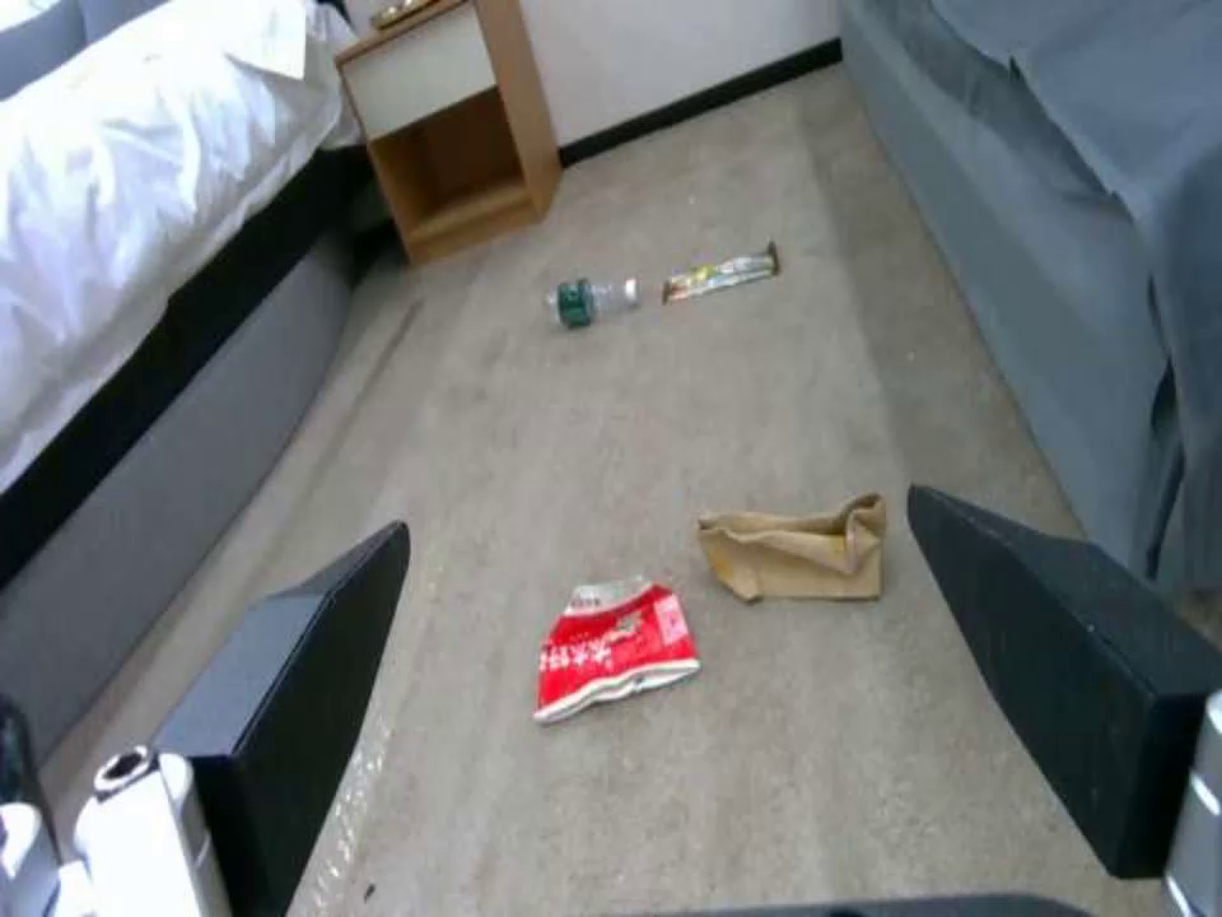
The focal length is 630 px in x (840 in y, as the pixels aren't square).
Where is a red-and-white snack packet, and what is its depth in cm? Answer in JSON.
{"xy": [621, 641], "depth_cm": 63.7}
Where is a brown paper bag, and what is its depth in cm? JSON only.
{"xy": [765, 555], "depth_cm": 62.5}
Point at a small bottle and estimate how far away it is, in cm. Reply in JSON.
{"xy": [579, 303], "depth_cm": 114.5}
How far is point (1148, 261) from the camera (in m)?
0.349
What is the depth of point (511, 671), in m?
0.684
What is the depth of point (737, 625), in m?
0.626
